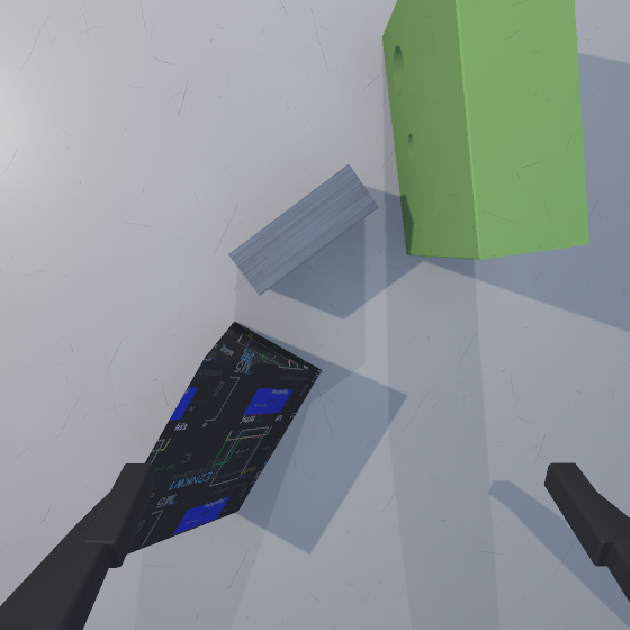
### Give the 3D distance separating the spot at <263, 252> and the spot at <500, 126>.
0.100 meters

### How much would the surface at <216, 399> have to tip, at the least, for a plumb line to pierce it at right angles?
59°

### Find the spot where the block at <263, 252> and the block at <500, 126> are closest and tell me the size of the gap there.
0.018 meters

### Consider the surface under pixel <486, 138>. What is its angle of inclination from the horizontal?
0°

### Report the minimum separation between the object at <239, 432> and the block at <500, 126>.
0.072 meters

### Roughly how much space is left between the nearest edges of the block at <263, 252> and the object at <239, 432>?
0.022 meters

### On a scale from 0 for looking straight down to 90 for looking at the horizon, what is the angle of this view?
8°

